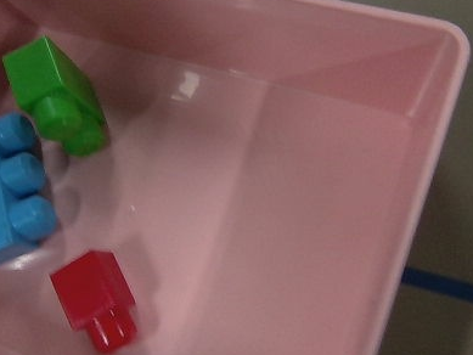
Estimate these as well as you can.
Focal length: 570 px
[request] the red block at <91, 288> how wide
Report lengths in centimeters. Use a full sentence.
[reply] The span of the red block at <91, 288> from edge to edge is 4 cm.
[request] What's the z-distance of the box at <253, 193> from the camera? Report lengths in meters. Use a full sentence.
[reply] The box at <253, 193> lies at roughly 0.35 m from the camera.
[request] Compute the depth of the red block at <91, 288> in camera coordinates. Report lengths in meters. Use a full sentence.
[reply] The distance between the lens and the red block at <91, 288> is 0.33 m.
